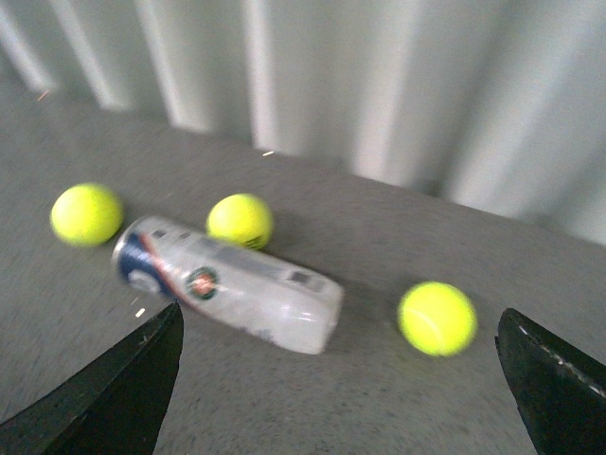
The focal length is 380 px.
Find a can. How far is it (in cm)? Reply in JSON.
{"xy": [270, 298], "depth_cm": 32.4}
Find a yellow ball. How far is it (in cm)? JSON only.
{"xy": [436, 315], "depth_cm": 33.3}
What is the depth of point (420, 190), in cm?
54.3
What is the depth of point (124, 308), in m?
0.40
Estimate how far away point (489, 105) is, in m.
0.42
